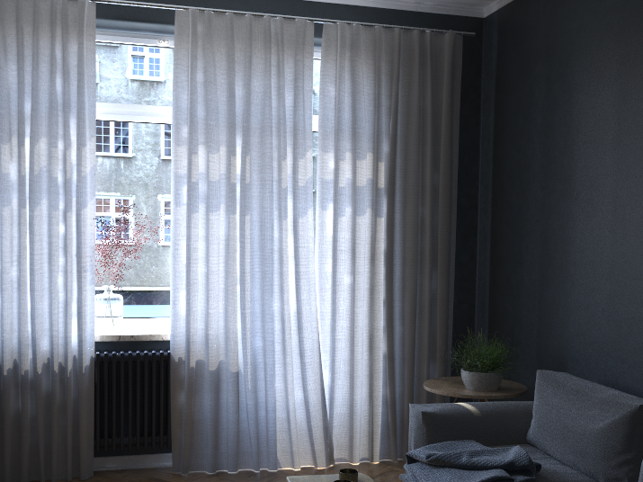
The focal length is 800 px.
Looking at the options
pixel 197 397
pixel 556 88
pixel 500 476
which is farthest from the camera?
pixel 197 397

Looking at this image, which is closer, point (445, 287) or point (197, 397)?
point (197, 397)

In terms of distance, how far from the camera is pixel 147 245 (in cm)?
514

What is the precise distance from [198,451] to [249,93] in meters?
2.19

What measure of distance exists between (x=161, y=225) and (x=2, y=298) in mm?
1077

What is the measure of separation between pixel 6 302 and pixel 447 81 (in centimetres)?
299

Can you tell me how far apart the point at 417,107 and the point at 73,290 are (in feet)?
7.83

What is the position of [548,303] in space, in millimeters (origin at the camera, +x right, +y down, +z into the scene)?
(1295, 357, 4507)

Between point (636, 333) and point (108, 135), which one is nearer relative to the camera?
point (636, 333)

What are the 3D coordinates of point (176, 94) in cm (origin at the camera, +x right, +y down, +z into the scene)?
(-85, -86, 480)

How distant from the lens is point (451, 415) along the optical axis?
3.98 meters

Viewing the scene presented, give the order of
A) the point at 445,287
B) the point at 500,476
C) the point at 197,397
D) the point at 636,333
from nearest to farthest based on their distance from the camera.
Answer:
the point at 500,476
the point at 636,333
the point at 197,397
the point at 445,287

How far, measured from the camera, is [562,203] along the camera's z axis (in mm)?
4387

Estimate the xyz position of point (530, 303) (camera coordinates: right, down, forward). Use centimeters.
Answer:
(125, 37, 471)

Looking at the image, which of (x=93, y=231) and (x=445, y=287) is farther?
(x=445, y=287)

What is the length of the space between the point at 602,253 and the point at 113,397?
9.48ft

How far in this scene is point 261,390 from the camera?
4911 mm

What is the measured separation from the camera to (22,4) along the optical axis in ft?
15.0

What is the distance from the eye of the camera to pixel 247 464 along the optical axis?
4.89 meters

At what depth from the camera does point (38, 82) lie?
4.60m

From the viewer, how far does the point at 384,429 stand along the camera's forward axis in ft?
16.8

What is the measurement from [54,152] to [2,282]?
2.59 feet

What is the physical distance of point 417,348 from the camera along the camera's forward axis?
5.16m
